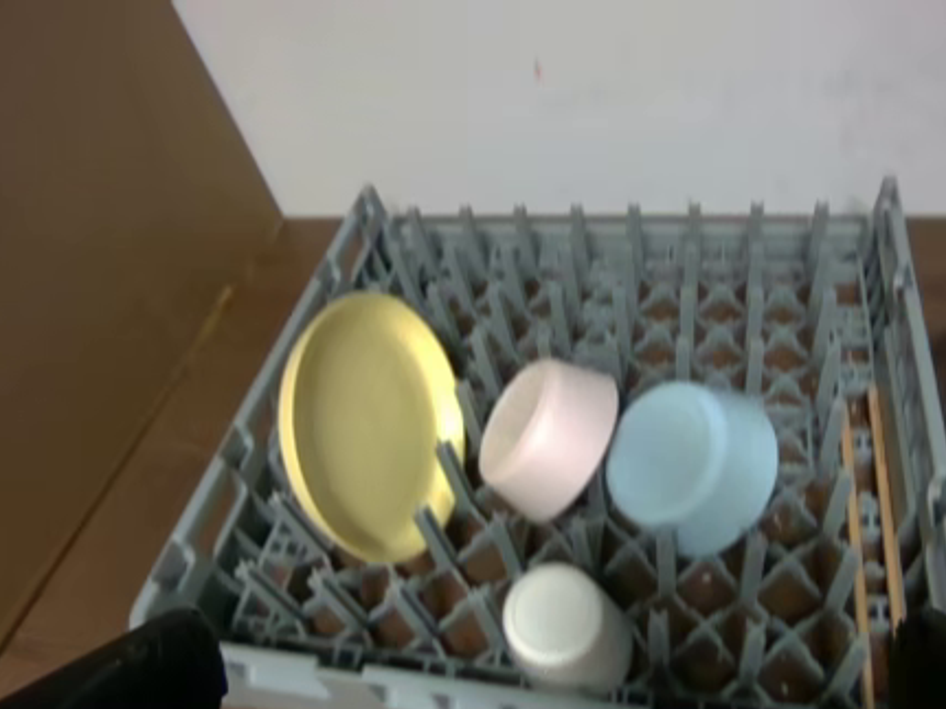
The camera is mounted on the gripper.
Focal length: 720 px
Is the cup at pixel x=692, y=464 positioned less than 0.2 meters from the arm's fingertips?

No

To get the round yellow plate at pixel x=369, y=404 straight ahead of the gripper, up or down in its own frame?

Down

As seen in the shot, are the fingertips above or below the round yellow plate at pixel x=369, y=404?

Below

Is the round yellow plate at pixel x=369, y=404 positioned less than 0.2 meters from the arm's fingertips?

No

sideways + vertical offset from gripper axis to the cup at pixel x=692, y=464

Right by 0.092 meters, down by 0.159 meters

